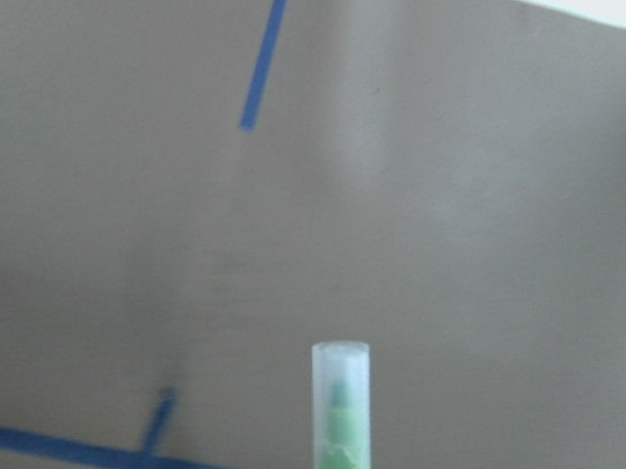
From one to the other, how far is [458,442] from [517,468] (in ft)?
0.116

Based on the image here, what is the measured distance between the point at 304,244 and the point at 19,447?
0.185 metres

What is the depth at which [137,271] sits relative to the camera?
1.007ft

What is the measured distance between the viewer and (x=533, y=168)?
0.393 m

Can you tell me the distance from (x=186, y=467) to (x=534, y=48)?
40.8cm

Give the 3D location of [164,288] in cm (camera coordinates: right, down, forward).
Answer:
(-8.5, 3.1, 30.5)

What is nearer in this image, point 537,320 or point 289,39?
point 537,320

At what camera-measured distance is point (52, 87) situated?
0.350 m

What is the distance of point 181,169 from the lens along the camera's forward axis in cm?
34.1

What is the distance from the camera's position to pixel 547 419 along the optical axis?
0.312 meters

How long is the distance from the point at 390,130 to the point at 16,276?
0.836ft

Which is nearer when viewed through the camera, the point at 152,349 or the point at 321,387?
the point at 321,387

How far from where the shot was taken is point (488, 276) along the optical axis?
1.139 ft

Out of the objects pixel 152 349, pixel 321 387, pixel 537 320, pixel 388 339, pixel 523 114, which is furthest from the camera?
pixel 523 114

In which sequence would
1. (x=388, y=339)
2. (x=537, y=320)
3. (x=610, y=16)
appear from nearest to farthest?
1. (x=388, y=339)
2. (x=537, y=320)
3. (x=610, y=16)

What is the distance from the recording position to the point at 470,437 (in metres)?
0.299

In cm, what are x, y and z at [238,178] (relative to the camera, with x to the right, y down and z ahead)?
(-4.8, -3.6, 34.6)

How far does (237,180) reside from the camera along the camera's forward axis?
0.345 meters

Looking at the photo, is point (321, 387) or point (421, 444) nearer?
point (321, 387)

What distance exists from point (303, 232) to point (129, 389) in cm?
13.5

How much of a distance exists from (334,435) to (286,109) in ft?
0.901

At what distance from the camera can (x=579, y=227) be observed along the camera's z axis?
0.377 meters

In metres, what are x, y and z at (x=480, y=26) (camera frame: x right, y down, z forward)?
(0.138, -0.172, 0.449)
